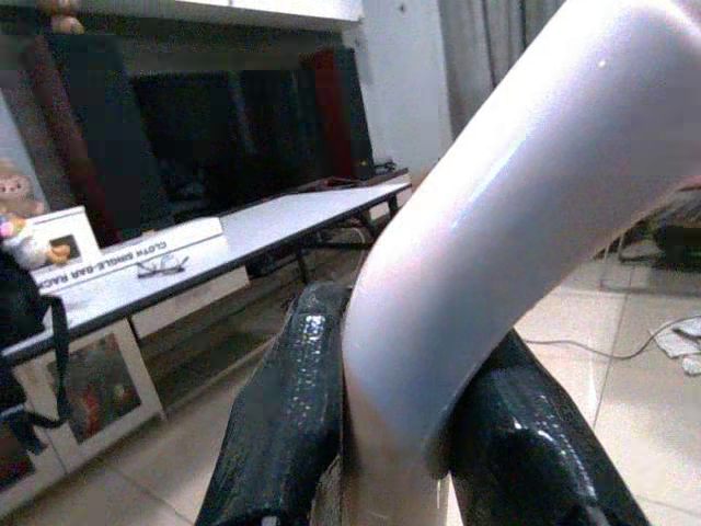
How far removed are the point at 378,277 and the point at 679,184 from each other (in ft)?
0.144

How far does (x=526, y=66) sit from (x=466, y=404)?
0.157 feet

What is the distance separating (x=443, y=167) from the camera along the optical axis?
6.3 centimetres

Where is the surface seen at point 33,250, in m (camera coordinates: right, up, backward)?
(-0.551, 0.013, -0.772)

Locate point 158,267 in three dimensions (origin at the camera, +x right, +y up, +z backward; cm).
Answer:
(-43.4, -2.3, -100.9)

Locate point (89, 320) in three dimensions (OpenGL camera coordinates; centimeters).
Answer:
(-46.8, -11.3, -79.8)

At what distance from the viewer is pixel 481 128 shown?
0.061m

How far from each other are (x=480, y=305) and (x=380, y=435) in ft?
0.079

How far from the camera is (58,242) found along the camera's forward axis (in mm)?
1015

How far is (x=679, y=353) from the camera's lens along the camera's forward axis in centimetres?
121.0

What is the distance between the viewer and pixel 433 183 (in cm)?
6.3

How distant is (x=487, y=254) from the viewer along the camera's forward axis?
0.186 feet

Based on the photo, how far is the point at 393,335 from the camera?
60mm

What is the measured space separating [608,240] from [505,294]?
0.69 inches

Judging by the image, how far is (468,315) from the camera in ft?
0.191

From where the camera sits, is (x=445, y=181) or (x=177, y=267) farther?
(x=177, y=267)

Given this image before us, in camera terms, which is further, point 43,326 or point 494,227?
point 43,326

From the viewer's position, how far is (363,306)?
0.065 meters

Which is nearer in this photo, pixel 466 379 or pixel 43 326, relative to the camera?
pixel 466 379

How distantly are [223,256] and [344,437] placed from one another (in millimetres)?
965
